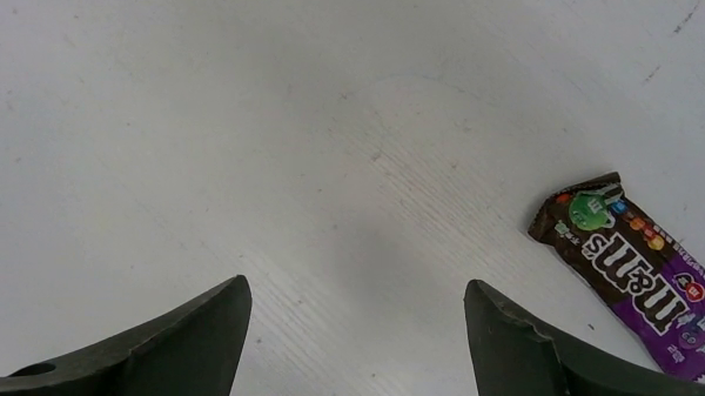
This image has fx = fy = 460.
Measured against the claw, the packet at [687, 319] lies right.
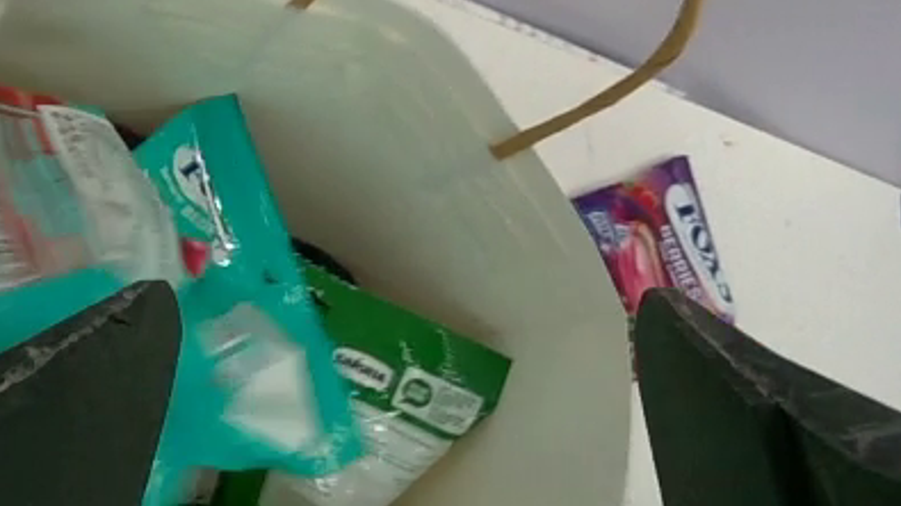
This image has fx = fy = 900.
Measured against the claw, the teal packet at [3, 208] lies left.
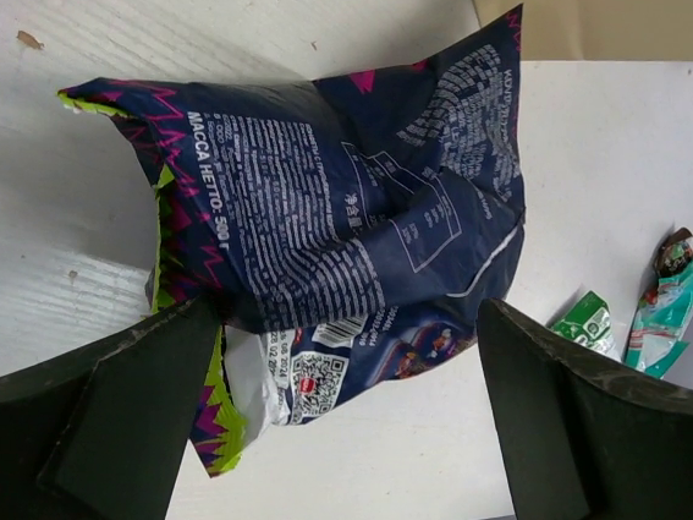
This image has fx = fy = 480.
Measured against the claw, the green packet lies right.
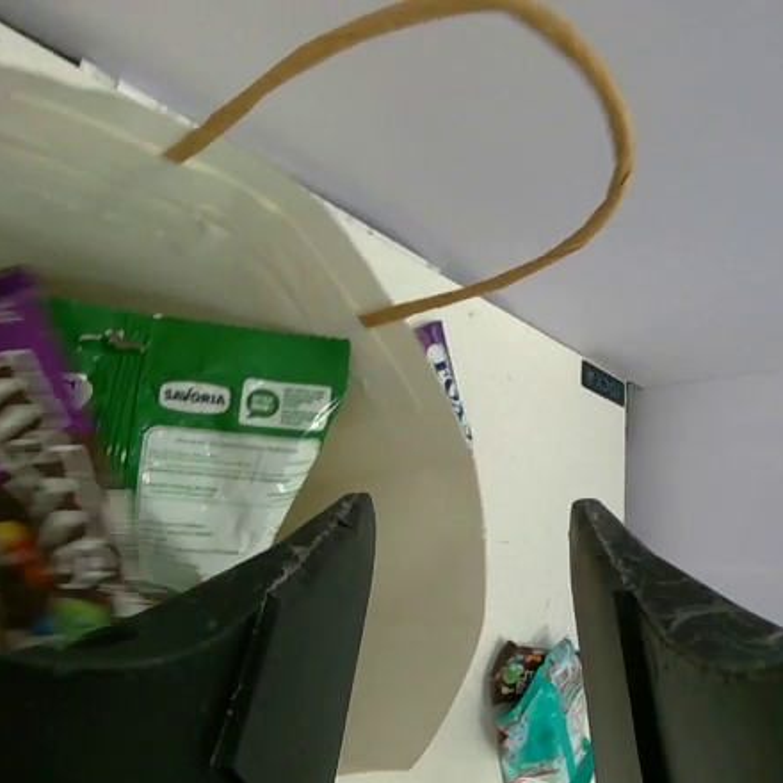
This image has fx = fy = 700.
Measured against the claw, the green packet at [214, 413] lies left.
